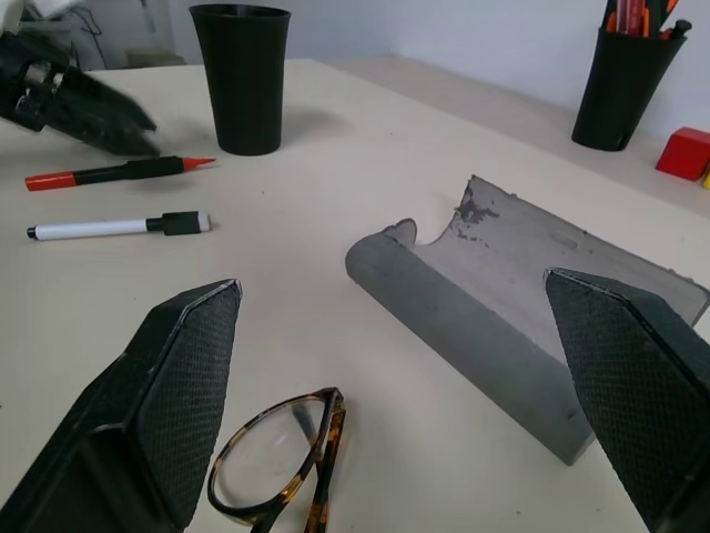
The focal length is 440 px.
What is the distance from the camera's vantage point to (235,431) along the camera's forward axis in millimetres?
177

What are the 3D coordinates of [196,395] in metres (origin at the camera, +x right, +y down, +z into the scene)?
(-0.026, 0.022, 0.074)

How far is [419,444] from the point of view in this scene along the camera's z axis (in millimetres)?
179

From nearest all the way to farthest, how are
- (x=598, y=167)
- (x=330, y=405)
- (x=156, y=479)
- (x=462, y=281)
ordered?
(x=156, y=479) < (x=330, y=405) < (x=462, y=281) < (x=598, y=167)

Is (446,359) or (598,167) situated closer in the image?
(446,359)

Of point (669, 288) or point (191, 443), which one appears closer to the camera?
point (191, 443)

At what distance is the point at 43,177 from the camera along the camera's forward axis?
0.322 metres

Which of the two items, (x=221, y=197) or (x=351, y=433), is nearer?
(x=351, y=433)

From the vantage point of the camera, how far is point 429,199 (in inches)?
13.95

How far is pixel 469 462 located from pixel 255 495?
0.084 metres

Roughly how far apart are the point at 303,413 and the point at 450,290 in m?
0.090

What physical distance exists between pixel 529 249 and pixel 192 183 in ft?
0.838

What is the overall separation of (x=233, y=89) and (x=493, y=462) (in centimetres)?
33.1

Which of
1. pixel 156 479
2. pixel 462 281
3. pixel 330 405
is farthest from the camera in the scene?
pixel 462 281

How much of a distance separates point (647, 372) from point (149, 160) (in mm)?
365

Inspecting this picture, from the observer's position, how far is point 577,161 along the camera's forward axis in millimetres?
461

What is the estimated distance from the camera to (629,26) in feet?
1.413

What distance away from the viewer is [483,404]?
199 mm

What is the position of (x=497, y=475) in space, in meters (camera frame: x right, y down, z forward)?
(0.057, 0.081, 0.170)

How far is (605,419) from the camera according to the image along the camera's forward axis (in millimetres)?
79

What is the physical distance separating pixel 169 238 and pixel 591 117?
1.517 feet

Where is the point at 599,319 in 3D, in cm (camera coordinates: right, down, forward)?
(4.6, 0.9, 8.0)

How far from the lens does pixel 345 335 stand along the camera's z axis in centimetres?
22.7
